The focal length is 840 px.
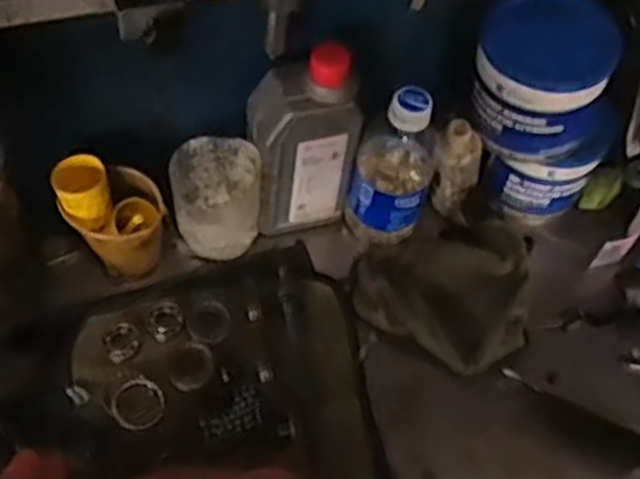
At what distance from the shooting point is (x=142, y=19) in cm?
52.8

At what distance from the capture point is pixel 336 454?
627 mm

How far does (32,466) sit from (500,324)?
1.305ft

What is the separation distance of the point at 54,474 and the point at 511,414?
1.187 ft

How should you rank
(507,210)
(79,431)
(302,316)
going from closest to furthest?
(79,431) → (302,316) → (507,210)

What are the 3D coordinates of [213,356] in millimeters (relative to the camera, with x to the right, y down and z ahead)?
(-82, 90, 647)

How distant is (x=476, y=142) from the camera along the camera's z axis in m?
0.686

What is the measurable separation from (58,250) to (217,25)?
0.809 ft

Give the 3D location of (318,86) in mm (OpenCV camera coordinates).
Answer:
(-1, -114, 622)

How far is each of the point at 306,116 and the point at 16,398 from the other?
11.96 inches

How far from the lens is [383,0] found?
0.649m

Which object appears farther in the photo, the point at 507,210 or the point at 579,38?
the point at 507,210

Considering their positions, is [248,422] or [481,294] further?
[481,294]

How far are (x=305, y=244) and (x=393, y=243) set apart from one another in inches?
3.03

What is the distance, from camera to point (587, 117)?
2.280 feet

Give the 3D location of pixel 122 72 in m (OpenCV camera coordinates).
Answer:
(-0.153, -0.129, 0.643)

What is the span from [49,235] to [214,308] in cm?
17.7

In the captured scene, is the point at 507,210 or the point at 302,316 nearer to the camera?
the point at 302,316

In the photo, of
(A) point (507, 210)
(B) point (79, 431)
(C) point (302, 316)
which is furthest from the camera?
(A) point (507, 210)

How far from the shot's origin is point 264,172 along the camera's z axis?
0.666 m

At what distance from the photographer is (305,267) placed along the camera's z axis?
719 millimetres

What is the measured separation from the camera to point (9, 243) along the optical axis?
24.01 inches

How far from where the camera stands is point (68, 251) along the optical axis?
2.377 feet
